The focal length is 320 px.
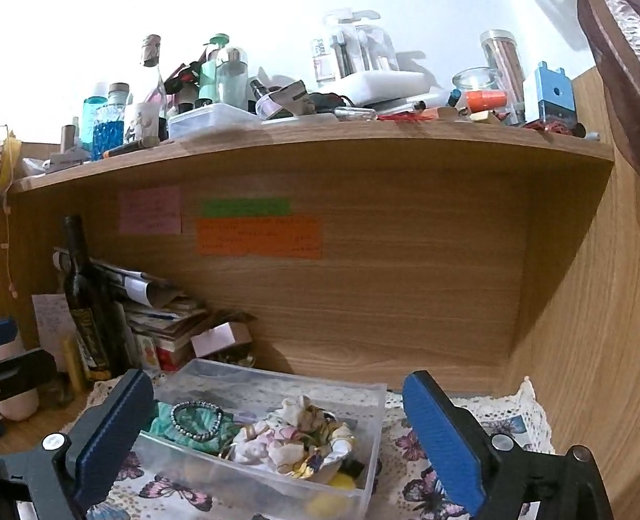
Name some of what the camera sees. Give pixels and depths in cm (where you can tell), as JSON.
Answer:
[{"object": "black-and-white braided band", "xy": [196, 420]}, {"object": "floral scrunchie", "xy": [296, 438], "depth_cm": 23.3}, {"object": "dark wine bottle", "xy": [87, 308], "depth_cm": 35.4}, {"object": "clear plastic box", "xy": [366, 485]}, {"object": "wooden side wall", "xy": [625, 360]}]

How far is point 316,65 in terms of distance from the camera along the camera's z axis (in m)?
0.39

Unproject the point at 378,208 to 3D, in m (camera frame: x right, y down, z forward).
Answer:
(0.084, -0.073, 0.451)

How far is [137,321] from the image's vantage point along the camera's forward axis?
41.0 centimetres

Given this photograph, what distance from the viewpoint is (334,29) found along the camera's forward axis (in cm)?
37.2

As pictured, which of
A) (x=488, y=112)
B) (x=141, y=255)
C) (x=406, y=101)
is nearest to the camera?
(x=488, y=112)

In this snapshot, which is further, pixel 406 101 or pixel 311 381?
pixel 311 381

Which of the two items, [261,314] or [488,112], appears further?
[261,314]

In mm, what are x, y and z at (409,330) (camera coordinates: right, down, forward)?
(139, 105, 473)

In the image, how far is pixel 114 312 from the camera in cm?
39.6

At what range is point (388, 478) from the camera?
280 mm

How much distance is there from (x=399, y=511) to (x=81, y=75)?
3.199 ft

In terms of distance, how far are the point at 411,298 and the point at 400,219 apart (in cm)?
11.7

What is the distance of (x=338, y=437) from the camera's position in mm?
259

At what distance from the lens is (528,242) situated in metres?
0.40

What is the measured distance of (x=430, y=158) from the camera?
1.066 ft

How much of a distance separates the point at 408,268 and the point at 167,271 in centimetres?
40.7

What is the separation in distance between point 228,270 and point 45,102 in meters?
0.73
